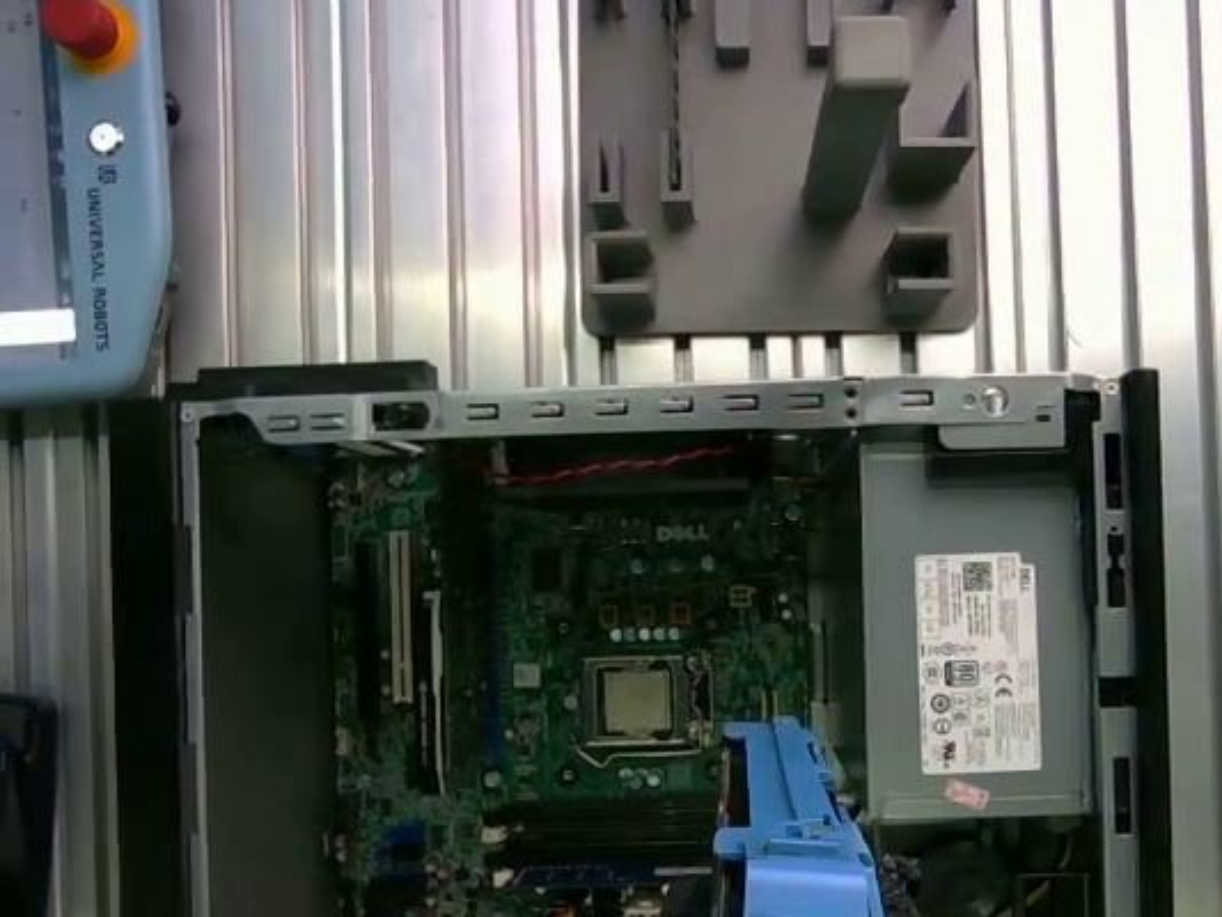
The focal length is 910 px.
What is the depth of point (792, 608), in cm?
46.2
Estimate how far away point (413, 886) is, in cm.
45.6
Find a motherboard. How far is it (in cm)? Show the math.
Pixel: (553, 647)
Edge pixels: (336, 697), (810, 691)
Apparent size = sqrt((810 - 336)^2 + (697 - 691)^2) = 474 px
True size: about 24.3 cm
Depth = focal length * true size / apparent size = 910 * 24.3 / 474 = 46.7 cm
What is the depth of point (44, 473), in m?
0.48
